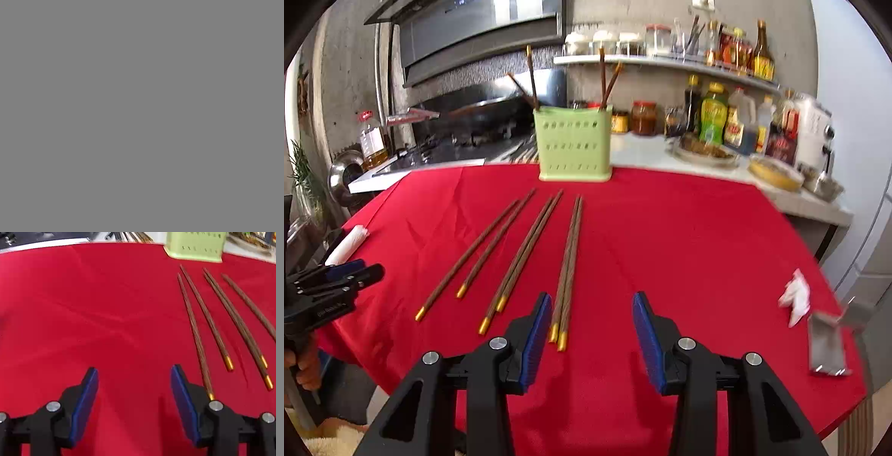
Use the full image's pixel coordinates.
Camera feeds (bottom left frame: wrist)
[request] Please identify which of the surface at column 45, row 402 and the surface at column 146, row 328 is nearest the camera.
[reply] The surface at column 45, row 402, I think.
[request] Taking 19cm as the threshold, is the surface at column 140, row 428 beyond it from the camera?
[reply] no
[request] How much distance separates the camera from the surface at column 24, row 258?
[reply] About 36.4cm from the camera.
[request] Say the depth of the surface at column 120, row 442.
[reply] 13.4cm.
